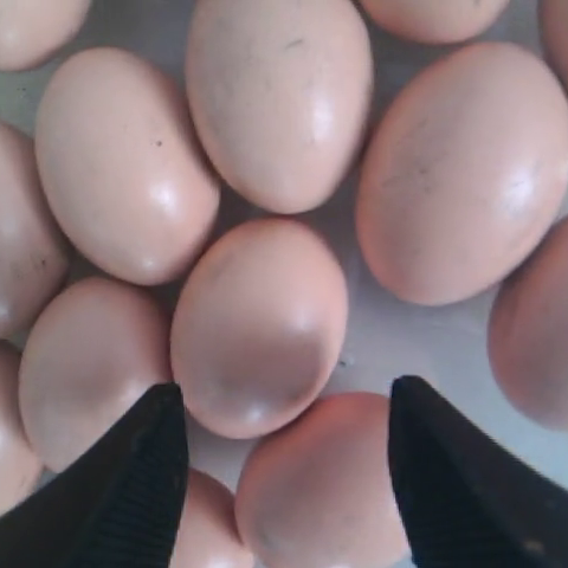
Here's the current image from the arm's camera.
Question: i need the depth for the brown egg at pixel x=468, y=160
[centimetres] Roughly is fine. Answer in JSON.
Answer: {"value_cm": 11}

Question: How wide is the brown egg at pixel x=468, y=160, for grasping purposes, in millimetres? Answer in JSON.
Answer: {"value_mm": 40}

